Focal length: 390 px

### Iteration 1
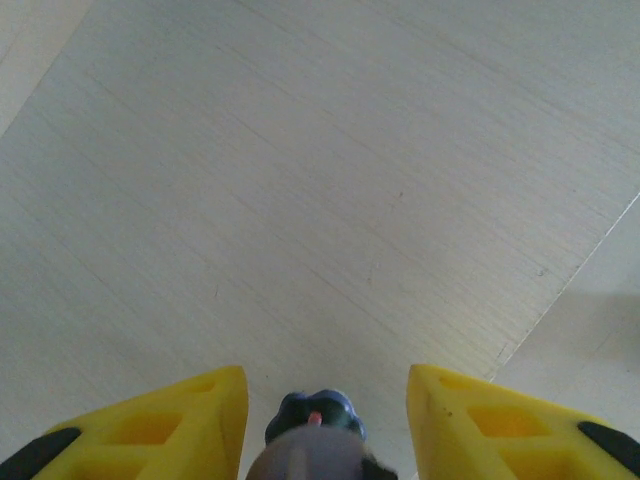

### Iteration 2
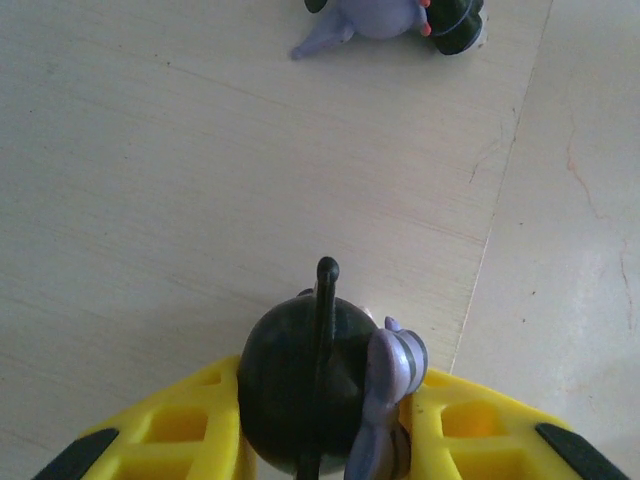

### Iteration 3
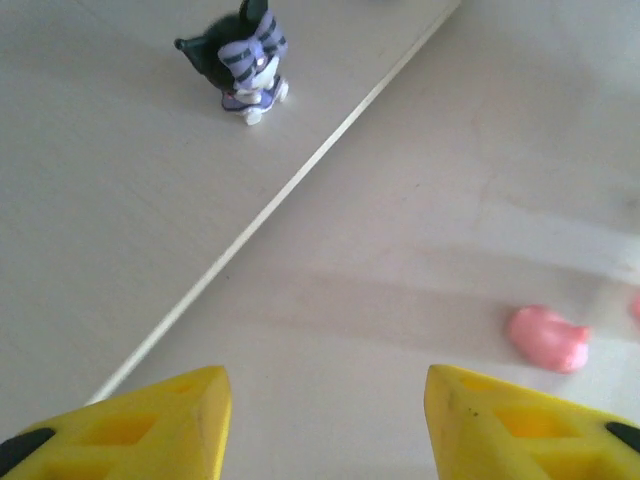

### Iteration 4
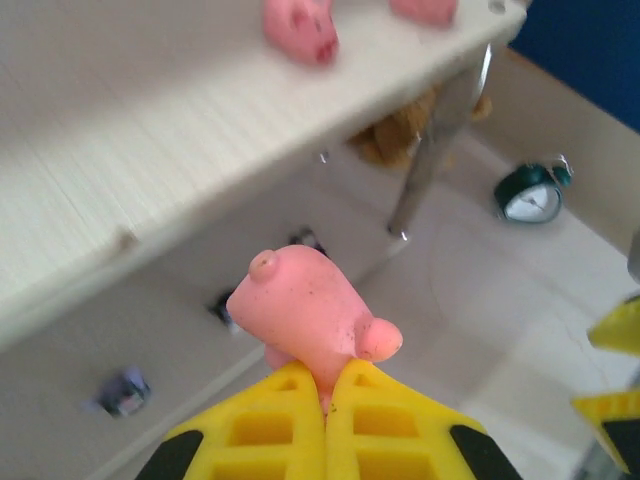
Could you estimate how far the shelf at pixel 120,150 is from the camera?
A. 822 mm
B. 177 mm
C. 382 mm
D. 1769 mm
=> B. 177 mm
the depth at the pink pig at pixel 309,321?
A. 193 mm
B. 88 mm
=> B. 88 mm
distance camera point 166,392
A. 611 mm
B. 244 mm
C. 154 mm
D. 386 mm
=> D. 386 mm
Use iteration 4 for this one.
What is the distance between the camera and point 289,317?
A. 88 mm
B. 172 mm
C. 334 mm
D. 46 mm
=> A. 88 mm
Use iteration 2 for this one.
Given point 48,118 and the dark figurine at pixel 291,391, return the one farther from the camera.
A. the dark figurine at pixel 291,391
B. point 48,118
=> B. point 48,118
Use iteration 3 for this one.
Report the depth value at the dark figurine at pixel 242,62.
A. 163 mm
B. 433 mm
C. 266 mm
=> A. 163 mm
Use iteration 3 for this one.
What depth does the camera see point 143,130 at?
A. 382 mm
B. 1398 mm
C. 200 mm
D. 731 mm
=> C. 200 mm
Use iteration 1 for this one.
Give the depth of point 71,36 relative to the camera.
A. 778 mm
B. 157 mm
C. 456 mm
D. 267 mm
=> B. 157 mm
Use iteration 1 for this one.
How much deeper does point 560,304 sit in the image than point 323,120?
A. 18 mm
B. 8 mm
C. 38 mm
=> C. 38 mm
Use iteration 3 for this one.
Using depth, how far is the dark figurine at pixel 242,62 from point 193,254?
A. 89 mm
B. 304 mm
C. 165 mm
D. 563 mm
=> A. 89 mm
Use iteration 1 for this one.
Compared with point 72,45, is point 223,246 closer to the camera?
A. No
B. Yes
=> B. Yes
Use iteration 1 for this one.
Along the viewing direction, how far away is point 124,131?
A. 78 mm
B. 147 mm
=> B. 147 mm
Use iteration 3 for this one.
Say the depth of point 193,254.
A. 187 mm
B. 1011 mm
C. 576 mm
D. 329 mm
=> A. 187 mm
